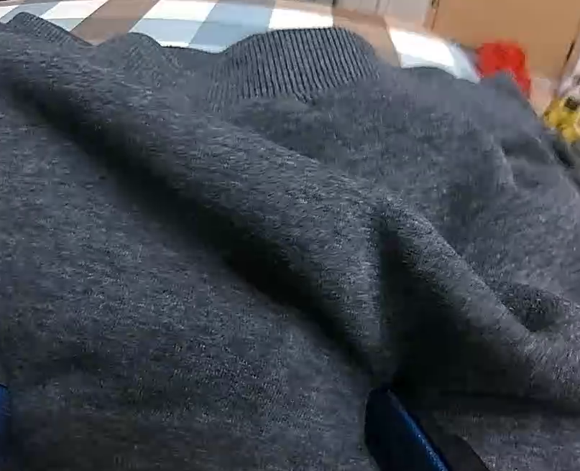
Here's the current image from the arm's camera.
**Question:** In this picture, how far from the camera is point column 347, row 366 (cm)? Just the number.
**Answer:** 10.7

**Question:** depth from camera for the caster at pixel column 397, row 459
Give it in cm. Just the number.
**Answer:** Caster not visible

**Question:** Camera-to-sweater at pixel column 185, row 235 range (cm)? Just the number.
**Answer:** 10.4

